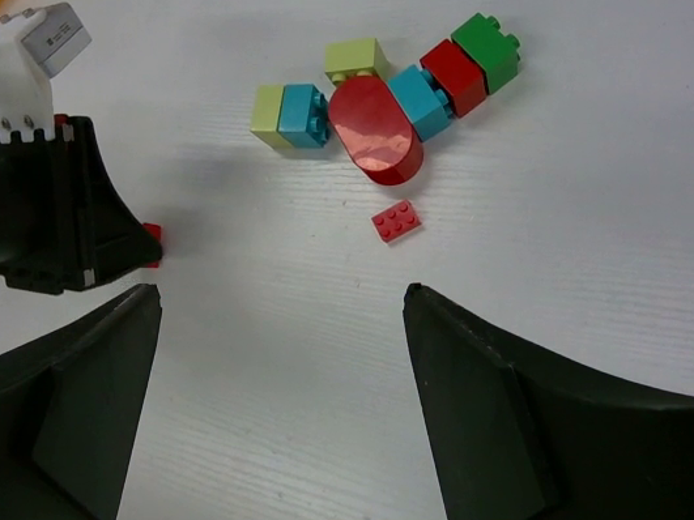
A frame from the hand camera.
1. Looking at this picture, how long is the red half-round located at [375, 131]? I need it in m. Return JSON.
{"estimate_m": 0.068}
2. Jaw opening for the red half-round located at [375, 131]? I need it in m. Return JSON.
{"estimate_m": 0.037}
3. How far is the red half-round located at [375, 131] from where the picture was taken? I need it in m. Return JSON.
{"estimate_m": 0.292}
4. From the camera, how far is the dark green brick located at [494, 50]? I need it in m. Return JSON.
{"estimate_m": 0.272}
